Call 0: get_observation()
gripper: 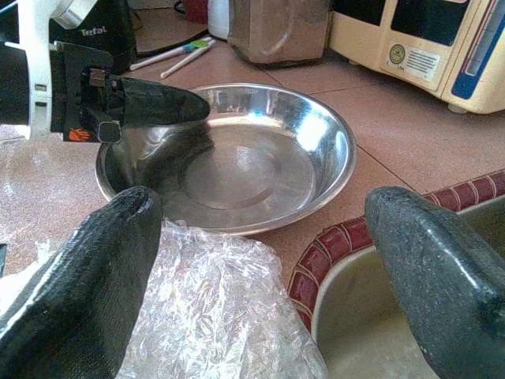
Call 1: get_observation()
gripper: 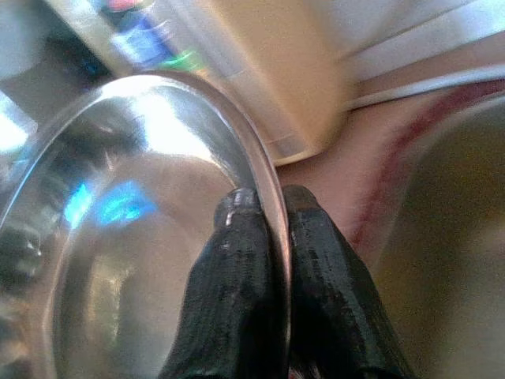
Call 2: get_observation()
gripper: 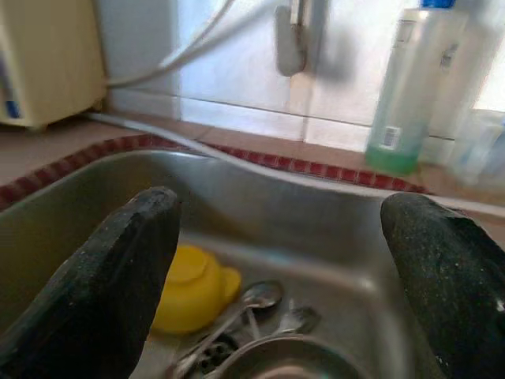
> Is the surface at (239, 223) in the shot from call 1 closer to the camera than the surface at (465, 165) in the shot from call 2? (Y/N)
Y
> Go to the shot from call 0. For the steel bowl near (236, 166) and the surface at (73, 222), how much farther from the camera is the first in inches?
approx. 1.9 inches
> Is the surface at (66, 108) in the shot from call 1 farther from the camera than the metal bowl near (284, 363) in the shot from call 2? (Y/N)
N
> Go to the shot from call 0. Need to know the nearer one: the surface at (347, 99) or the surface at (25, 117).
the surface at (25, 117)
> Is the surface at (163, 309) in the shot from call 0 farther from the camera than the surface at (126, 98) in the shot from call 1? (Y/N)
N
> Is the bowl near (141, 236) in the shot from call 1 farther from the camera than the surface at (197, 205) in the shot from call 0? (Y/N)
N
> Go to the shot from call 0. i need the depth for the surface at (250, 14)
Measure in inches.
approx. 14.5 inches
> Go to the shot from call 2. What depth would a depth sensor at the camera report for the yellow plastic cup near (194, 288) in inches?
approx. 13.7 inches
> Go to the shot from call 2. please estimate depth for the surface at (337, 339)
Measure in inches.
approx. 13.5 inches
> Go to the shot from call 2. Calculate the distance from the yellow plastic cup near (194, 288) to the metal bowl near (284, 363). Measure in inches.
approx. 4.8 inches
